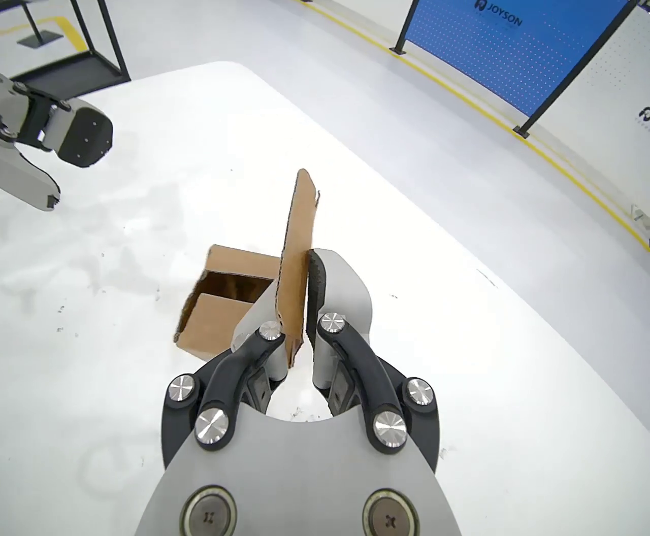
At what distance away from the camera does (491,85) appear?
195.0cm

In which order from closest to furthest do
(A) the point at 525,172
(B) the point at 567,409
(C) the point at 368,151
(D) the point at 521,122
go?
(B) the point at 567,409
(C) the point at 368,151
(A) the point at 525,172
(D) the point at 521,122

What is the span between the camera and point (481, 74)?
77.01 inches

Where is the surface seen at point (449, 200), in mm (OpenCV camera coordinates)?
(777, -347, 1365)

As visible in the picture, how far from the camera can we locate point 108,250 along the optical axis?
0.262 m

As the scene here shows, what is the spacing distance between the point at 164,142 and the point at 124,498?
40.5 centimetres

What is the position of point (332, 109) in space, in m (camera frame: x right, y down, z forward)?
(0.126, -0.994, 1.569)

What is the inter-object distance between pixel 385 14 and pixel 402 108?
54.34 inches

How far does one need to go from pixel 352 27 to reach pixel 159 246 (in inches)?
126.79

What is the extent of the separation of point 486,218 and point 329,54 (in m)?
1.819

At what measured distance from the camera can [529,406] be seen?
25.2cm

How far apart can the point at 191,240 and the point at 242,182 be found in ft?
0.355

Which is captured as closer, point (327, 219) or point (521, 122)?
point (327, 219)

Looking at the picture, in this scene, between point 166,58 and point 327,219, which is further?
point 166,58

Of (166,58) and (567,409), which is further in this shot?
(166,58)

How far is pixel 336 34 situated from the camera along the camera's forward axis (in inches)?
86.27

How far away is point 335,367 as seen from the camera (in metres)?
0.083

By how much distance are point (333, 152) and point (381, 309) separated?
0.873ft

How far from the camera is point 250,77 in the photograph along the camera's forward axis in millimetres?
463

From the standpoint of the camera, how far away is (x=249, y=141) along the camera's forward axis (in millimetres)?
377

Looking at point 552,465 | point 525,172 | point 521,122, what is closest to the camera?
point 552,465

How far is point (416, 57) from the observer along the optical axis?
223.3cm

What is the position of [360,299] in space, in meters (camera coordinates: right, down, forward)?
(0.018, 0.015, 0.096)
